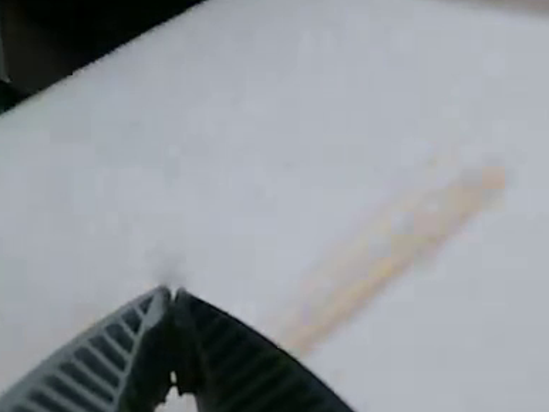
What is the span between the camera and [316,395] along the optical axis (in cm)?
10.4

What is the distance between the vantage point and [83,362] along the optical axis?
0.11m

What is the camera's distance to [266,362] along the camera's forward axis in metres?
0.11

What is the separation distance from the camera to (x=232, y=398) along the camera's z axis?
10.5 centimetres
